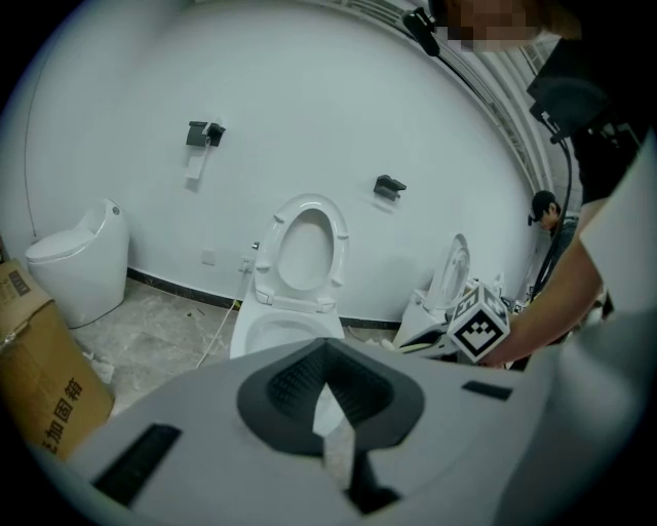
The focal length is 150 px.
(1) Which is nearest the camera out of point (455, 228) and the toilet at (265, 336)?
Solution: The toilet at (265, 336)
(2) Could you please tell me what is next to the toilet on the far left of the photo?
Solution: A cardboard box
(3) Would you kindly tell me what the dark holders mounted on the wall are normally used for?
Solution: Holding toilet paper
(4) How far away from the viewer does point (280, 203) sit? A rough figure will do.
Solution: ~33 inches
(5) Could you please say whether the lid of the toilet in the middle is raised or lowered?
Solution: The lid of the middle toilet is raised.
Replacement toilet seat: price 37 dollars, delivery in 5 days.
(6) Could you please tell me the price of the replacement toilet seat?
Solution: 37 dollars
